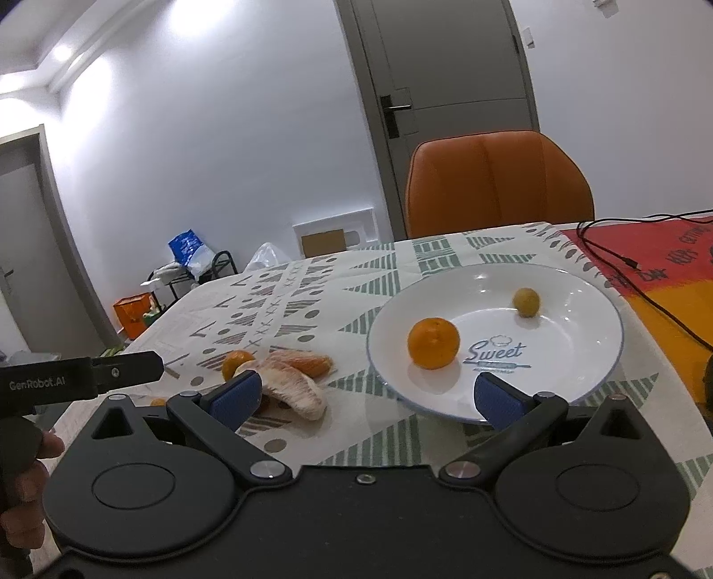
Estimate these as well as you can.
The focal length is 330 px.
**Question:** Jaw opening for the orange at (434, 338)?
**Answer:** 1.6 inches or so.

